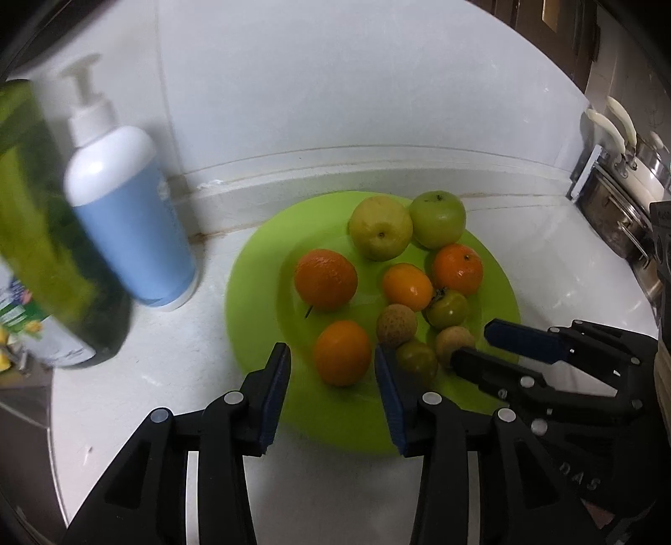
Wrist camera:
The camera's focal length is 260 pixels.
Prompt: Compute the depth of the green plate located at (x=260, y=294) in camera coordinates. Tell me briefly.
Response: Looks like 169 mm.

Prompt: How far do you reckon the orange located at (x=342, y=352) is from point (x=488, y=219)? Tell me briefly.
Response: 271 mm or so.

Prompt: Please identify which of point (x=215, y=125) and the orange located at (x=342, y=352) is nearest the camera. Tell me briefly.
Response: That would be the orange located at (x=342, y=352).

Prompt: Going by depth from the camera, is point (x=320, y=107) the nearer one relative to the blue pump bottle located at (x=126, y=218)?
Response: No.

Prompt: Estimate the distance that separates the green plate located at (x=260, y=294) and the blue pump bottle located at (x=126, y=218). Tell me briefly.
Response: About 100 mm, straight-line.

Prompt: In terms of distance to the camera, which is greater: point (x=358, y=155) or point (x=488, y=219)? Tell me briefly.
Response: Looks like point (x=488, y=219).

